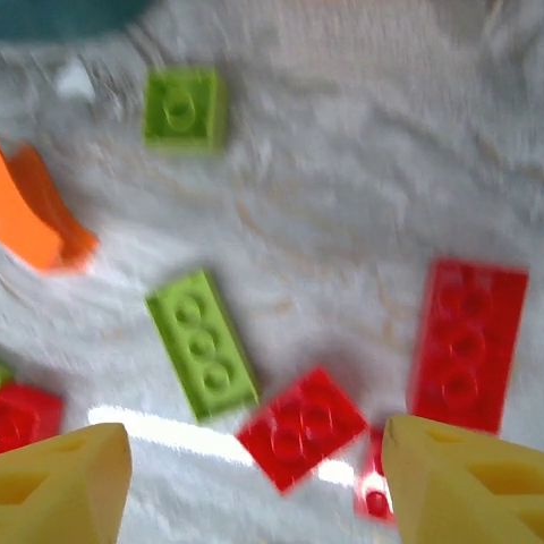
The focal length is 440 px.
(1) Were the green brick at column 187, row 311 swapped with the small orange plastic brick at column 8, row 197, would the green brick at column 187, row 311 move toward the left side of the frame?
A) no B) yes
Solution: B) yes
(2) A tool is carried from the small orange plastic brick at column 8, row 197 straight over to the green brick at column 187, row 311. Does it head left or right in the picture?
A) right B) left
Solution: A) right
